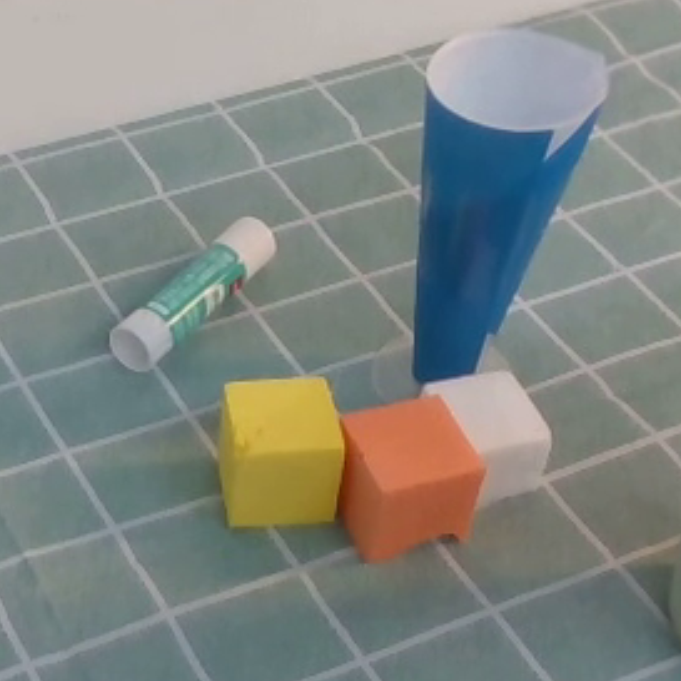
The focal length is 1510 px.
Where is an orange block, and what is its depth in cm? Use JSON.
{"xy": [415, 472], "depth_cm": 48.1}
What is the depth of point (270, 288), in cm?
60.5
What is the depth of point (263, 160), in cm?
66.7
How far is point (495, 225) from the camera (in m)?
0.48
